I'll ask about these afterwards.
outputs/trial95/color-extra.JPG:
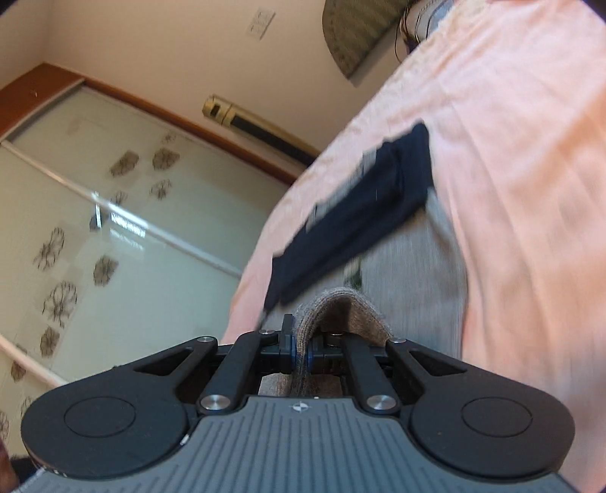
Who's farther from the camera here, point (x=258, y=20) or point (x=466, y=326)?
Point (x=258, y=20)

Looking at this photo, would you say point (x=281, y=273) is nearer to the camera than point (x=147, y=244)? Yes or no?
Yes

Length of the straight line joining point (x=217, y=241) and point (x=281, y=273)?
85.8 cm

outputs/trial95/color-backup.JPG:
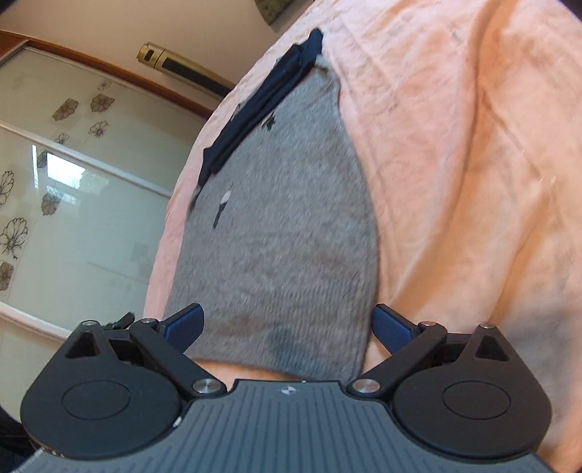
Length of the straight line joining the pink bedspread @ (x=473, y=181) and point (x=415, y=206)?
3.8 cm

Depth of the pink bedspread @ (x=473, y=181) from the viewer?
11.3 cm

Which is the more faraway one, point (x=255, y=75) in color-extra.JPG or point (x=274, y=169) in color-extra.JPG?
Point (x=274, y=169) in color-extra.JPG

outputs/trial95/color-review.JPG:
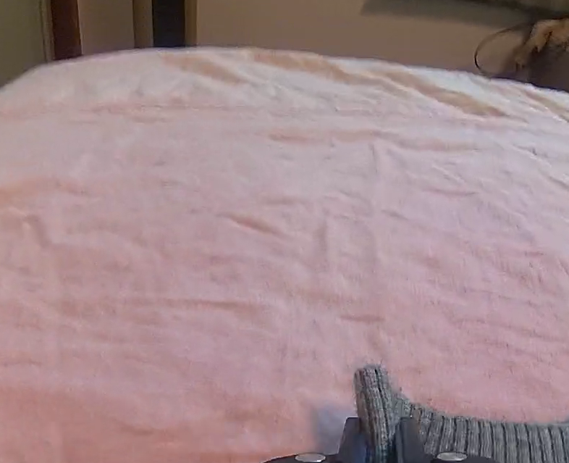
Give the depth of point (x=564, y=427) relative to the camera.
15.9 cm

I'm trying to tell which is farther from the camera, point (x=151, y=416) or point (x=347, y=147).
Point (x=347, y=147)

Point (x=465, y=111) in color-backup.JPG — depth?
12.2 cm

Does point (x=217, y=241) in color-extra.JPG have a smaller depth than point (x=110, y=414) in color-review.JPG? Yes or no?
No

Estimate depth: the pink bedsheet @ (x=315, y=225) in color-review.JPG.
27.9 cm

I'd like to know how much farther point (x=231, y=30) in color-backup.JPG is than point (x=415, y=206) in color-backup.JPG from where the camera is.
100.0 cm

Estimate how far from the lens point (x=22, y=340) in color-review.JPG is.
20.6 cm

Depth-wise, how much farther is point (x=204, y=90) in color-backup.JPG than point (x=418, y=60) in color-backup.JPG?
112.7 cm

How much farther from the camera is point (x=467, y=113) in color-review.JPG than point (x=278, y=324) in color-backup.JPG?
22.0 cm

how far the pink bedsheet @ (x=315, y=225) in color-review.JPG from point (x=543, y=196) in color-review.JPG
15.3 cm

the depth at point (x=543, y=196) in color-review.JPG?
31.6 cm

